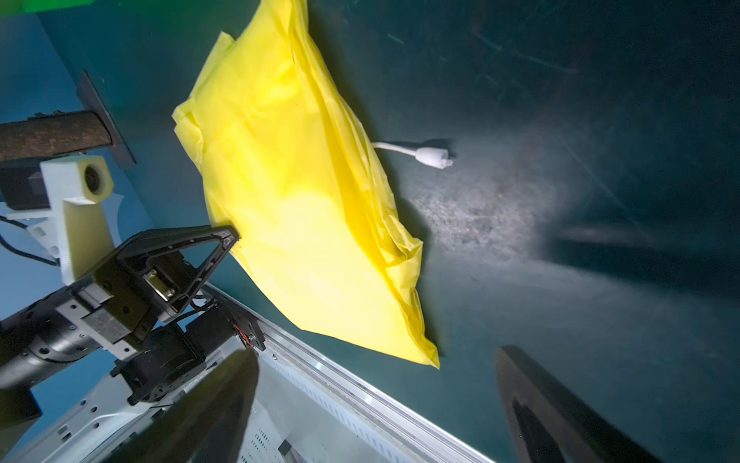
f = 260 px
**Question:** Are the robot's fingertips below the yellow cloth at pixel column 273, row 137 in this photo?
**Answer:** yes

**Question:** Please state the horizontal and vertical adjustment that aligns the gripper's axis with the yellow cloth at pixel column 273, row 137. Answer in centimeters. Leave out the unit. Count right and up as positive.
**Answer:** -6.0, 6.1

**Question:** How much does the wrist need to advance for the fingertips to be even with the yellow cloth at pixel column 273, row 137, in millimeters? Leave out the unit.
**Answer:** 102

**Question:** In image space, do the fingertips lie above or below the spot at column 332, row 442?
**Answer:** above

